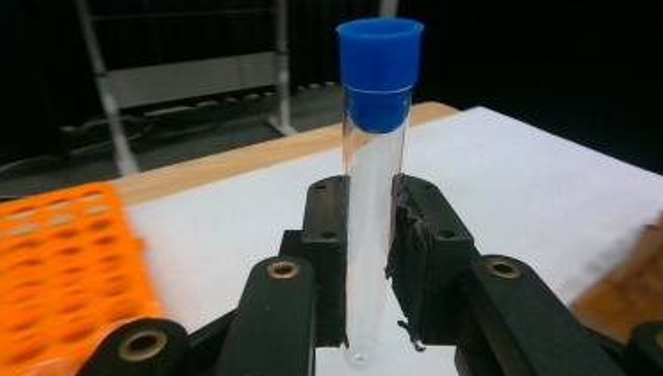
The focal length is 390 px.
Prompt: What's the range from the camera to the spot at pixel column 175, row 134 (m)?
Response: 1.895

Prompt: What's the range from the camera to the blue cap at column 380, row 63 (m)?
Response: 0.062

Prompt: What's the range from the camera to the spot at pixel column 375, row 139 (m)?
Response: 0.071

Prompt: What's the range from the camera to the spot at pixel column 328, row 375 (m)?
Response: 0.237

